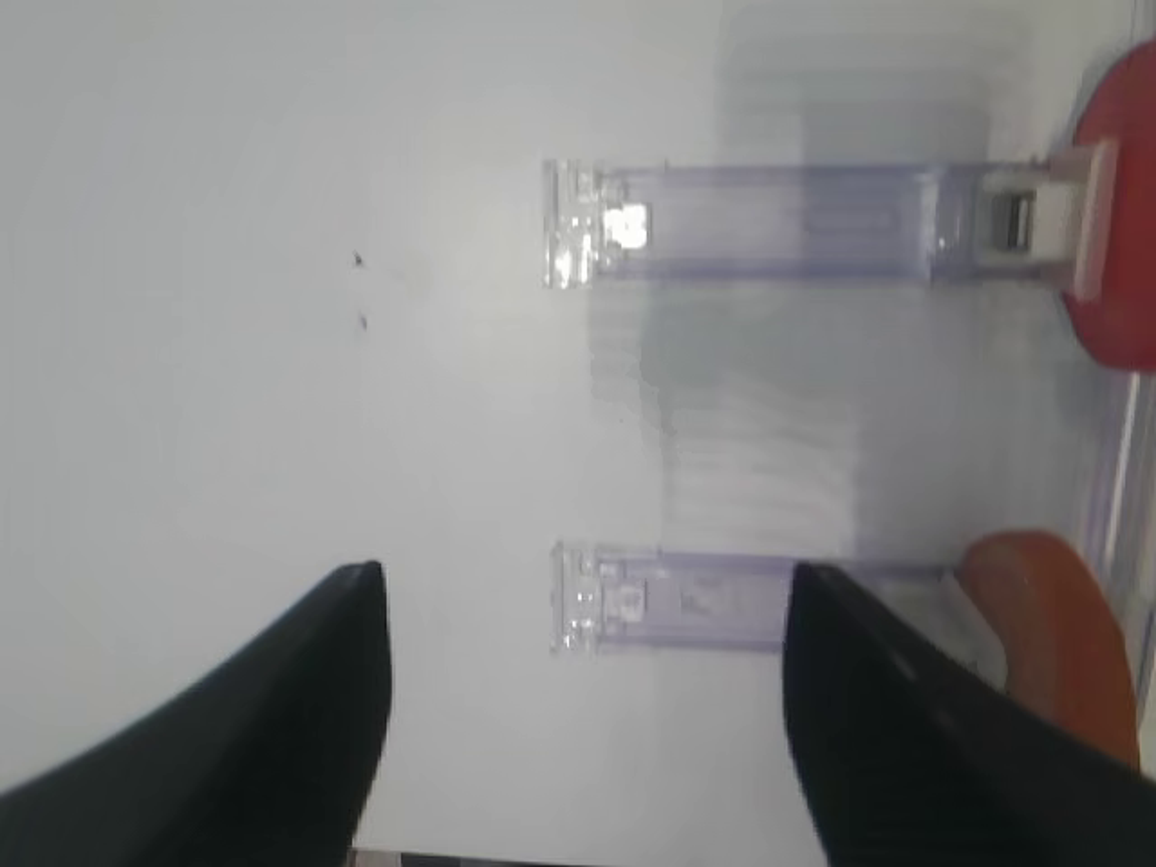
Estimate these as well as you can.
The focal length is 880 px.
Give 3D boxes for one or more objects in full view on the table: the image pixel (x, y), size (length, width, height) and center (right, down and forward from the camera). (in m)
1. clear plastic tube: [1043, 223], [0.143, 0.036, 0.048], [0.059, -0.058, 0.243] m

